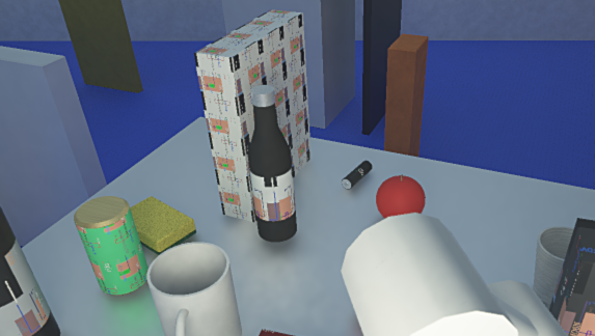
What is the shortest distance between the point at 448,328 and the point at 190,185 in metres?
0.731

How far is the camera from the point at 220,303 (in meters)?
0.575

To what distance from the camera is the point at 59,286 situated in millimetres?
738

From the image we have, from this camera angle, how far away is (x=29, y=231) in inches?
81.37

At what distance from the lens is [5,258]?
567 mm

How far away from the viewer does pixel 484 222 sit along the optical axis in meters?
0.794

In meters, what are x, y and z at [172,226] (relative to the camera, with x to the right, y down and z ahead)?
(-0.184, 0.088, 0.793)

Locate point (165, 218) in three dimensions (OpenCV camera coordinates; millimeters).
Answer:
(-199, 77, 812)

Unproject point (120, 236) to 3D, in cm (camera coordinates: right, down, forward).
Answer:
(-21.9, 8.7, 67.1)

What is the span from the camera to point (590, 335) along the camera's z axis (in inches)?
17.56

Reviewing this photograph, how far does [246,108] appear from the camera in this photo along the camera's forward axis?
747mm

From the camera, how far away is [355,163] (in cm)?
96.5

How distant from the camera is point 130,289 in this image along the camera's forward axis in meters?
0.711
